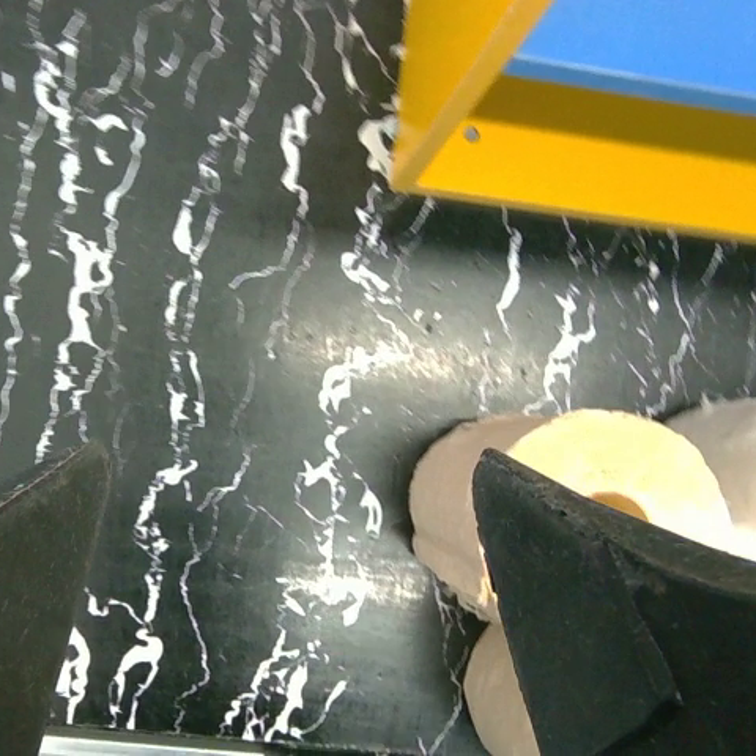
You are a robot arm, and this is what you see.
> Pushing it toward the image centre, which direction does the bare white roll at pixel [752, 441] go: left or right?
left
> If this shot were displayed mirrored, like a selfie preview, is the bare white roll at pixel [752, 441] on the left or right of the fat tan roll at pixel [626, 460]?
left
> Does the right half of the photo contain less or more of the fat tan roll at pixel [626, 460] than the left half?
more
